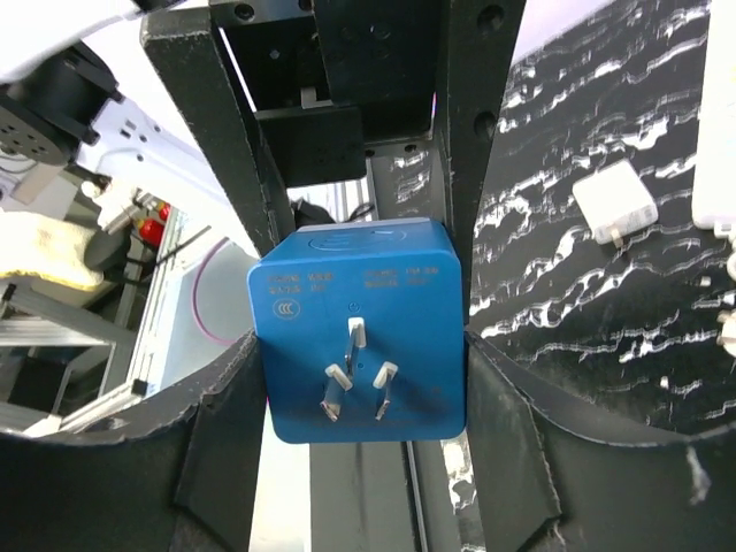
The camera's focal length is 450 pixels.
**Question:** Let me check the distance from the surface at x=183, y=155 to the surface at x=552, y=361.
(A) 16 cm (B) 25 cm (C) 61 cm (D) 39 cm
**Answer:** (D)

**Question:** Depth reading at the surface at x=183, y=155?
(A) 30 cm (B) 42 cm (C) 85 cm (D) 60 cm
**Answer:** (B)

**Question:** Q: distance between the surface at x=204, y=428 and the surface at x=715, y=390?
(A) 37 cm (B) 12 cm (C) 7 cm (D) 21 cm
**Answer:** (A)

